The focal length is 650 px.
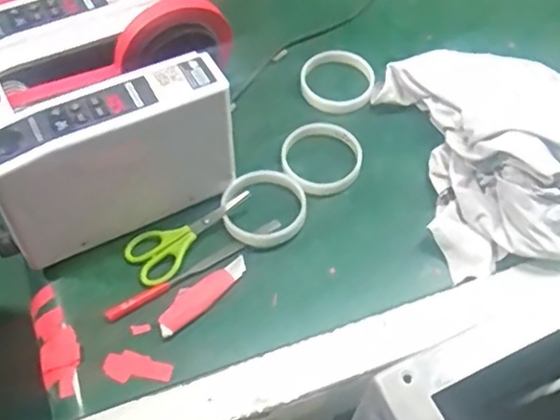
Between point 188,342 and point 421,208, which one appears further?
point 421,208

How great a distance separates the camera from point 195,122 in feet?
1.860

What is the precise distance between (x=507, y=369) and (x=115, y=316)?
39.9 cm

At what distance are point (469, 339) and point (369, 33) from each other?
60.2cm

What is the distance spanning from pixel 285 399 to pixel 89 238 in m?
0.236

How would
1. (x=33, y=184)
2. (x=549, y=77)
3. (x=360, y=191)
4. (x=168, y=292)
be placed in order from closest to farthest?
1. (x=33, y=184)
2. (x=168, y=292)
3. (x=360, y=191)
4. (x=549, y=77)

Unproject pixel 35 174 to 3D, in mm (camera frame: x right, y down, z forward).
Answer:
(-195, -28, 522)

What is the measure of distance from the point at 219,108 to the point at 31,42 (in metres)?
0.176

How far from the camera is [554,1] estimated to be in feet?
2.776

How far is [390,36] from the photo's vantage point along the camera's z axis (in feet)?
2.609

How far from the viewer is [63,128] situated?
516mm

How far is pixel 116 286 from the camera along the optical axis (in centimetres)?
59.4

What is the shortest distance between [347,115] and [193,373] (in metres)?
0.336

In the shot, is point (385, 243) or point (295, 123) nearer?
point (385, 243)

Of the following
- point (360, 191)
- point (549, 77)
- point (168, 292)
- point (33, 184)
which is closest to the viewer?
point (33, 184)

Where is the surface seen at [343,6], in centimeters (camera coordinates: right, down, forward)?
(7.9, -25.6, 81.1)

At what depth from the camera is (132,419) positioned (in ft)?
1.747

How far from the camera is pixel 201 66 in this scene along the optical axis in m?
0.565

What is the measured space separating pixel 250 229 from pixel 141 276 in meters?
0.115

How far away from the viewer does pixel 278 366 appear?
55.6 cm

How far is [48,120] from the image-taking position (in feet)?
1.715

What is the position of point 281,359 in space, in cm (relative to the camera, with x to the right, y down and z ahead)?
(0.2, 12.9, 56.1)

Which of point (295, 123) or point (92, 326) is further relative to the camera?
point (295, 123)
